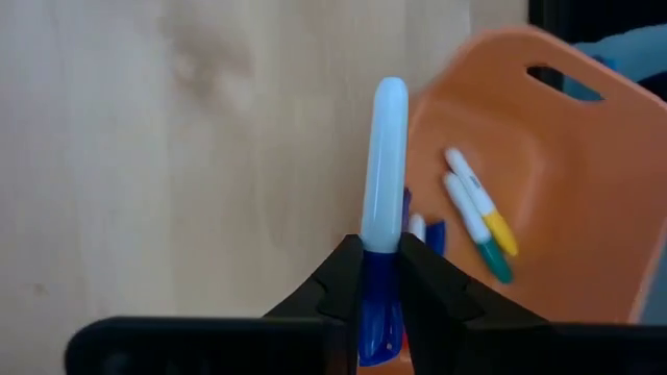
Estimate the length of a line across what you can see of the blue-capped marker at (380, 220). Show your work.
Actual size ≈ 1.1 cm
Endpoints: (362, 220), (400, 221)
Apparent size = √((400 − 362)² + (221 − 220)²) = 38 px
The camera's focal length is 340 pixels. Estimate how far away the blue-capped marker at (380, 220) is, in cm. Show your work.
Depth = focal length × actual size / apparent size = 340 × 1.1 / 38 = 9.8 cm
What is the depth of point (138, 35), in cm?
17.4
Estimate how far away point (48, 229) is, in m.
0.172
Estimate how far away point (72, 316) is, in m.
0.178
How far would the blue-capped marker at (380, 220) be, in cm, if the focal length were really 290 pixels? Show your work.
Depth = focal length × actual size / apparent size = 290 × 1.1 / 38 = 8.4 cm
